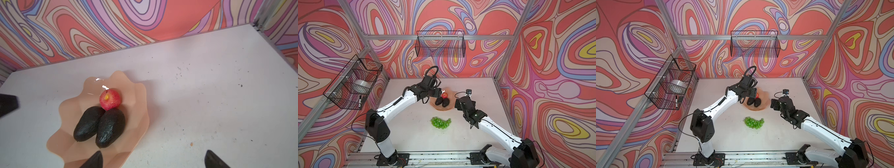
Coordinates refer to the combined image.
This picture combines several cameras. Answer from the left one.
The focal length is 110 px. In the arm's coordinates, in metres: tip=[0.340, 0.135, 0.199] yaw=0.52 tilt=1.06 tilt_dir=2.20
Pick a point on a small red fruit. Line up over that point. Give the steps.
Small red fruit: pixel (110, 99)
Spot straight below the gripper: (167, 165)
Offset right in the picture ≈ -0.141 m
Offset up in the picture ≈ 0.148 m
Picture right, in the arm's axes = (cos(yaw), sin(yaw)) = (cos(0.52), sin(0.52)) = (0.868, 0.497)
Picture up, in the arm's axes = (-sin(yaw), cos(yaw)) = (-0.497, 0.868)
Move = offset right × picture right + offset up × picture up = -0.141 × (0.868, 0.497) + 0.148 × (-0.497, 0.868) = (-0.196, 0.058) m
Target = tip + move = (0.340, 0.135) + (-0.196, 0.058) = (0.144, 0.193) m
Distance to move = √((-0.196)² + 0.058²) = 0.204 m
Lined up before the move (within 0.02 m)? 0.204 ≥ 0.02, so no
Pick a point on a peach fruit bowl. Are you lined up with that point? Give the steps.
Peach fruit bowl: pixel (137, 100)
Spot straight below the gripper: (167, 165)
Offset right in the picture ≈ -0.074 m
Offset up in the picture ≈ 0.149 m
Picture right, in the arm's axes = (cos(yaw), sin(yaw)) = (cos(0.52), sin(0.52)) = (0.868, 0.497)
Picture up, in the arm's axes = (-sin(yaw), cos(yaw)) = (-0.497, 0.868)
Move = offset right × picture right + offset up × picture up = -0.074 × (0.868, 0.497) + 0.149 × (-0.497, 0.868) = (-0.138, 0.093) m
Target = tip + move = (0.340, 0.135) + (-0.138, 0.093) = (0.202, 0.228) m
Distance to move = √((-0.138)² + 0.093²) = 0.166 m
Lined up (within 0.02 m)? 0.166 ≥ 0.02, so no
